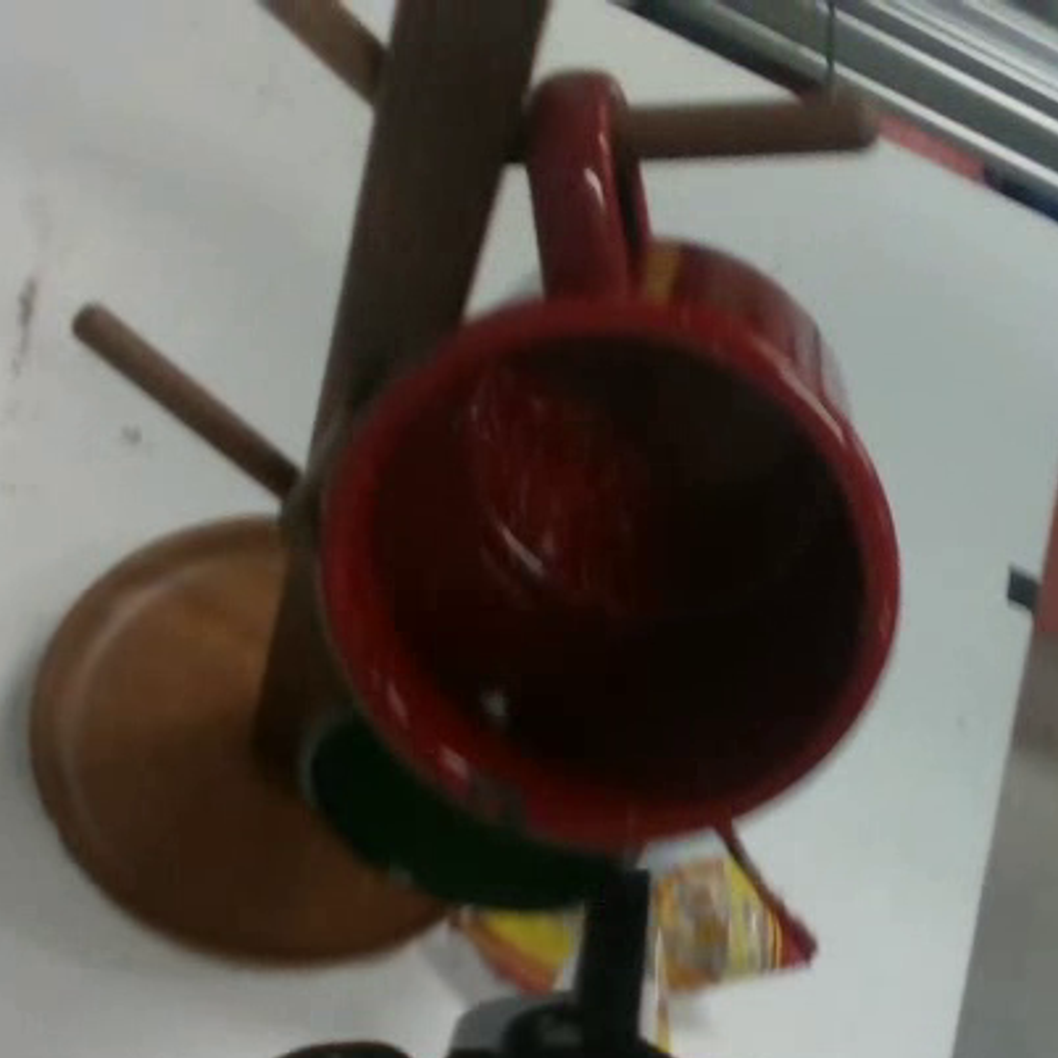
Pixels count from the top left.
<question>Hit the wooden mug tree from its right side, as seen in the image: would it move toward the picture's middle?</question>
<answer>no</answer>
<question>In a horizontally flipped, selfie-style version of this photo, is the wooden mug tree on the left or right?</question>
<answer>right</answer>
